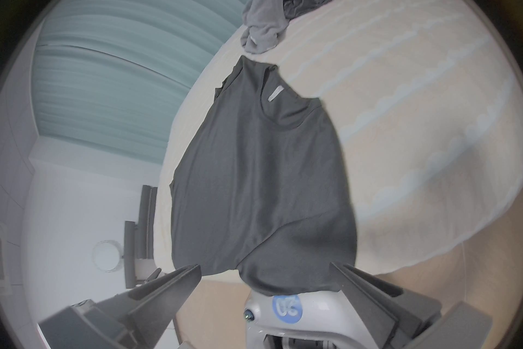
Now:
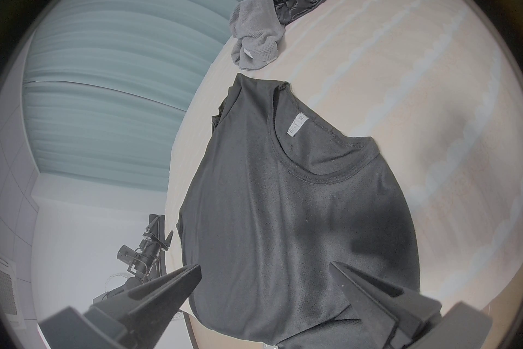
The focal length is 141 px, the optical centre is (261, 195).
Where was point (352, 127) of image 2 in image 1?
[311, 93]
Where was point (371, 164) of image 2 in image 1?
[315, 114]
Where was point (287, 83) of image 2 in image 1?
[276, 66]
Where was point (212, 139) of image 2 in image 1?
[212, 107]
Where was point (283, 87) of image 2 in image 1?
[273, 68]
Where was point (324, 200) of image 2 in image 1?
[284, 142]
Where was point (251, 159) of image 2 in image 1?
[240, 119]
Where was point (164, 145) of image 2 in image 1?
[165, 117]
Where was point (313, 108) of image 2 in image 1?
[289, 83]
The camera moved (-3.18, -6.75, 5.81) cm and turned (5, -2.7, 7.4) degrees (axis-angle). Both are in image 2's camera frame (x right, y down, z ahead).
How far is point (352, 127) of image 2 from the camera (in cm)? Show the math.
In image 1: (311, 93)
Lens distortion: too large to triangulate
Depth ≈ 11.8 cm
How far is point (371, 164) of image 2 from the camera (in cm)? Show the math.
In image 1: (315, 114)
Lens distortion: too large to triangulate
Depth ≈ 9.9 cm
